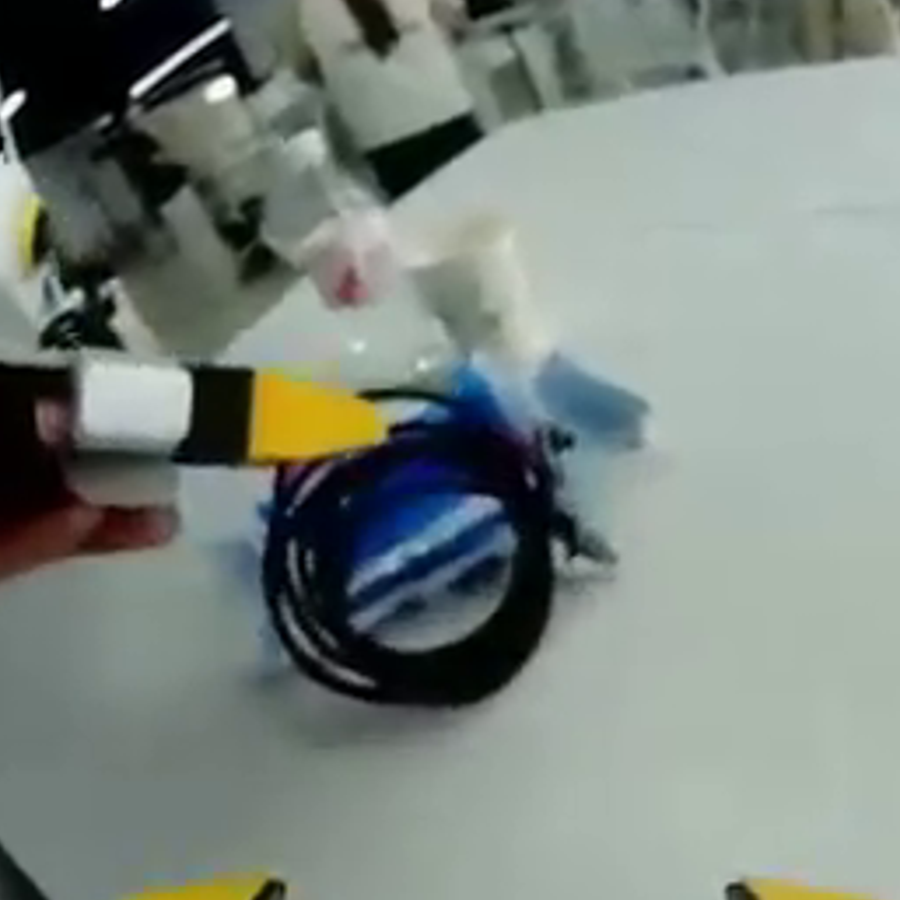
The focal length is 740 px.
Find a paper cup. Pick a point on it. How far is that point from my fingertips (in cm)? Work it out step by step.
Where the fingertips would meet: at (546, 834), depth ≈ 12.8 cm
Paper cup: at (464, 271), depth ≈ 38.6 cm
Ahead = object depth − fingertip depth = 38.6 − 12.8 = 25.8 cm
Right of the fingertips ≈ -2.3 cm
Down from the fingertips ≈ -19.7 cm
Total distance = √(ahead² + right² + down²) = √(25.8² + (-2.3)² + (-19.7)²) = 32.5 cm
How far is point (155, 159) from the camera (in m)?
3.851
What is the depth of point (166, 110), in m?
3.786
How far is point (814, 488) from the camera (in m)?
0.271
